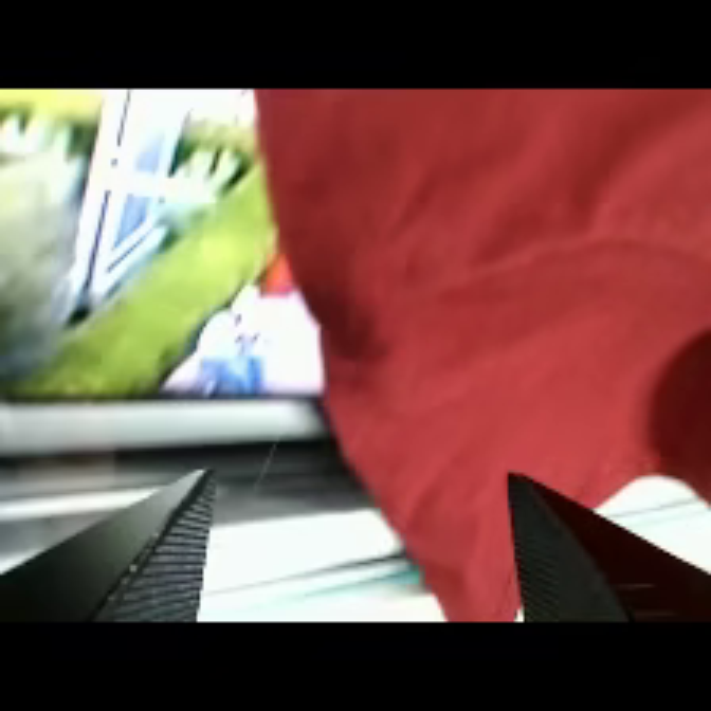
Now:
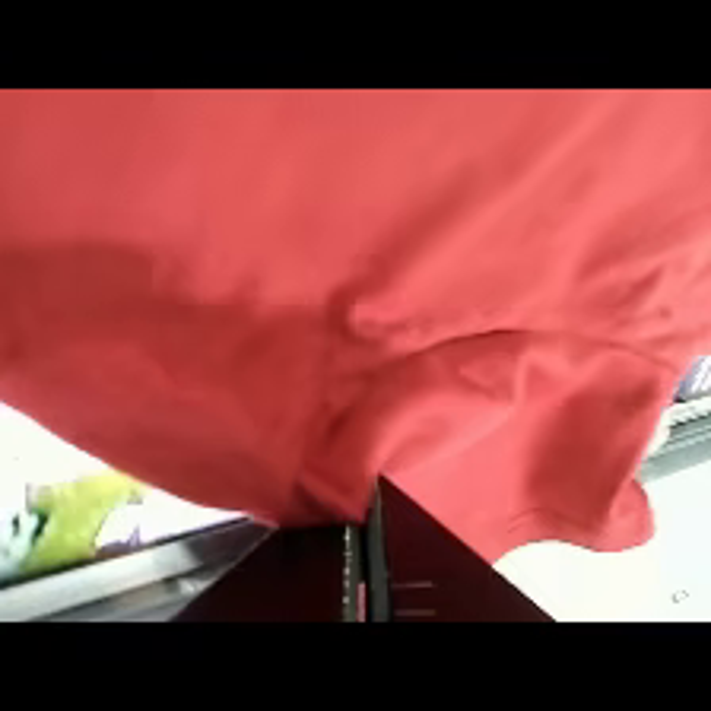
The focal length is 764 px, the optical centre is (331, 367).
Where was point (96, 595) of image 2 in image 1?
[267, 436]
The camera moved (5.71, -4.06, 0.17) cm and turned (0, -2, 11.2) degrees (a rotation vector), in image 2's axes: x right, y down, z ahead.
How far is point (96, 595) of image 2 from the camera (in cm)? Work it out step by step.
Match in image 1: (267, 436)
Lens distortion: small
Without the rotation = (267, 436) rotated by (0, 2, -11.2) degrees = (308, 444)
Parallax in x = 308 - 96 = 212 px
Pixels from centre = 308 - 331 = -23 px
Depth = (focal length × move right - pixels from centre × move ahead) / parallax = (764 × 5.71 - (-23) × 0.17) / 212 = (4362.44 - (-3.91)) / 212 = 4366.35 / 212 = 20.6 cm
